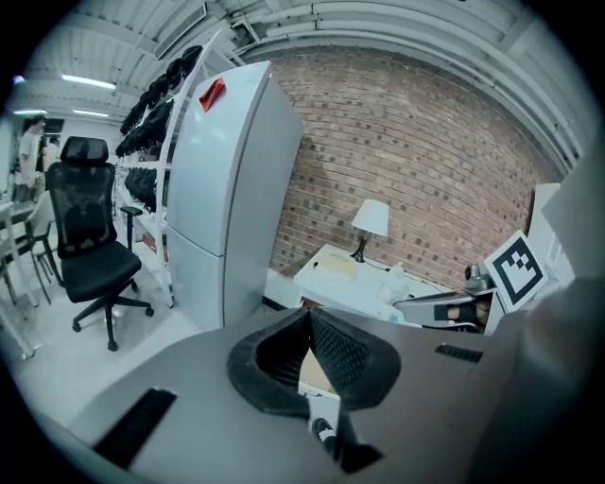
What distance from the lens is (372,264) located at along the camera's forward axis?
85.2 centimetres

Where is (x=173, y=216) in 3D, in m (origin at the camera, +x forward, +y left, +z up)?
(0.629, 0.743, 0.127)

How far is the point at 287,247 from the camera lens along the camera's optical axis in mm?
1139

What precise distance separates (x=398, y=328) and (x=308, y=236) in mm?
1007

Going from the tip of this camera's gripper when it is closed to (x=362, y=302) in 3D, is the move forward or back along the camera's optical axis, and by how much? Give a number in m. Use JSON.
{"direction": "forward", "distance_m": 0.329}

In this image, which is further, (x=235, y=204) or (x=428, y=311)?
(x=235, y=204)

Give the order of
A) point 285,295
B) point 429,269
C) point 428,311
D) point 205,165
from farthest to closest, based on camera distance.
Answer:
point 285,295 → point 429,269 → point 205,165 → point 428,311

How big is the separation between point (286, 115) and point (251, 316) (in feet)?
4.699

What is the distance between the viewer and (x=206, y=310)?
688 mm

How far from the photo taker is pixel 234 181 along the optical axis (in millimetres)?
516

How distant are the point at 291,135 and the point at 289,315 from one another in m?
0.957

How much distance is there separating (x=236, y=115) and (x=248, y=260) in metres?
0.728

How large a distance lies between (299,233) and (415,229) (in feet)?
2.744

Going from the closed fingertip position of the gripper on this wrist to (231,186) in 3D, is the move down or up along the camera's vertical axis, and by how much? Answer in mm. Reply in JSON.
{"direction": "up", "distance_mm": 261}

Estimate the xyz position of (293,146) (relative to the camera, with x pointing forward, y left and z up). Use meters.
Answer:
(0.827, 0.079, 0.606)

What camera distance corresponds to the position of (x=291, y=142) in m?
0.785

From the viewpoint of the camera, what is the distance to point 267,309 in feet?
3.926

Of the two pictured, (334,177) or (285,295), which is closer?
(334,177)

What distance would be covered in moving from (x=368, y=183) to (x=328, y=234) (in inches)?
17.68

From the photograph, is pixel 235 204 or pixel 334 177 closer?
pixel 235 204

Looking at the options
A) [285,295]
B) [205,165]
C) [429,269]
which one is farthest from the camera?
[285,295]

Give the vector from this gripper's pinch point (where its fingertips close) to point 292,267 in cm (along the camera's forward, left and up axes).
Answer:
(105.1, 11.6, -17.4)

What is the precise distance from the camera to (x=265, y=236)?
0.921m

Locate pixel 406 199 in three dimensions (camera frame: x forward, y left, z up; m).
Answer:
(0.818, -0.674, 0.264)

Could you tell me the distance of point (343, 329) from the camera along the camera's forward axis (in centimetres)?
7.2

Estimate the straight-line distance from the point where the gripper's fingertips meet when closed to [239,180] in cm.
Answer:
59.4

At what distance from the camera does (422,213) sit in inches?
31.46
